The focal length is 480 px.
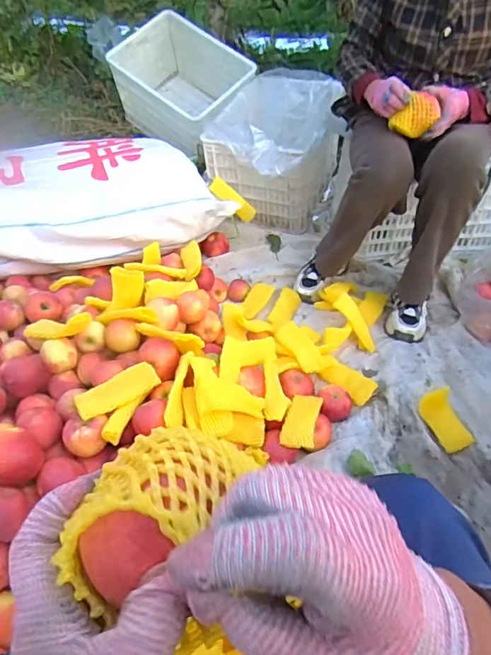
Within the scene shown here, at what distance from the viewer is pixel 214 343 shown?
117.1cm

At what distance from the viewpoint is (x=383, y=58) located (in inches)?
47.56

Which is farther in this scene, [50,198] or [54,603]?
[50,198]

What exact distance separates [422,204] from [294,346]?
1.429 feet

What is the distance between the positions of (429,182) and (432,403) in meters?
0.484

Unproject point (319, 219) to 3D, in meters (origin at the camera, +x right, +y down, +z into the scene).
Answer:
(0.260, -0.379, 1.696)

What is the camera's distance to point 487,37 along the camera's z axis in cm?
109.6

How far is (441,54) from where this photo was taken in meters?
1.106

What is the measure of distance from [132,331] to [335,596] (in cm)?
88.6

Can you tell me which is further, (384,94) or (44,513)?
(384,94)

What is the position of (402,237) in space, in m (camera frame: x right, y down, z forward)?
(0.482, -0.276, 1.477)

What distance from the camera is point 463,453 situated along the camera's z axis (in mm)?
1012

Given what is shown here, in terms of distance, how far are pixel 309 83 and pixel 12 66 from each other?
1.414 m

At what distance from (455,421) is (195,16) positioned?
1817 mm

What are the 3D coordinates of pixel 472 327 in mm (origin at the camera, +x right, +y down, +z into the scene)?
(614, 1, 1306)

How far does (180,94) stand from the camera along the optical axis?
2.074 meters

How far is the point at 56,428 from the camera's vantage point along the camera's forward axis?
884mm

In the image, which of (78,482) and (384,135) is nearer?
(78,482)

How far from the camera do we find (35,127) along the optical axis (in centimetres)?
201.0

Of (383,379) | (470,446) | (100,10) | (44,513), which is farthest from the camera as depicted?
(100,10)

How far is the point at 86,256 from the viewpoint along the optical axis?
1.304 m

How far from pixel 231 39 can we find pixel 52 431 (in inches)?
81.32

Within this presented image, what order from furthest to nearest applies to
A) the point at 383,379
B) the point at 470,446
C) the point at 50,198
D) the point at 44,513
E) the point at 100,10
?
the point at 100,10 > the point at 50,198 > the point at 383,379 > the point at 470,446 > the point at 44,513
